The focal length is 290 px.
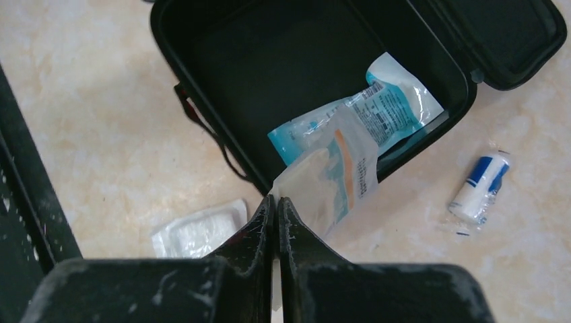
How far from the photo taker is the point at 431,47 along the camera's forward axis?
287 millimetres

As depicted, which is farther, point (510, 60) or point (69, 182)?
point (69, 182)

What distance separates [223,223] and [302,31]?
0.241 meters

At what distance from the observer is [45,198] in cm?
32.4

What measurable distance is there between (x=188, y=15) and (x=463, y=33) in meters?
0.265

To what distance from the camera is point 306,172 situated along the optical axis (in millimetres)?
150

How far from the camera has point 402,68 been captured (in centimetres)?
31.5

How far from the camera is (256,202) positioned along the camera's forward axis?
0.334m

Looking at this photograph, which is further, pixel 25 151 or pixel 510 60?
pixel 25 151

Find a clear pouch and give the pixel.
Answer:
[337,175]

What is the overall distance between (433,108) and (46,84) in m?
0.439

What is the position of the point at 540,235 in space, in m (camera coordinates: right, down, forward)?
(0.308, 0.087, 0.348)

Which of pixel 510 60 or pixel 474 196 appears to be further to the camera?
pixel 474 196

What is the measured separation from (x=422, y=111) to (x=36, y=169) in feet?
1.436

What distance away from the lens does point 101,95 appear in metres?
0.336

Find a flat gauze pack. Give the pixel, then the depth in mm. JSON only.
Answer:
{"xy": [198, 229], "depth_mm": 327}

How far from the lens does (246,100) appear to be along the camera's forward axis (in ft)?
1.100

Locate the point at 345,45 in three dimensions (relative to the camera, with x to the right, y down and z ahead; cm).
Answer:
(7.2, -14.1, 34.7)

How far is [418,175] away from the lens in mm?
347
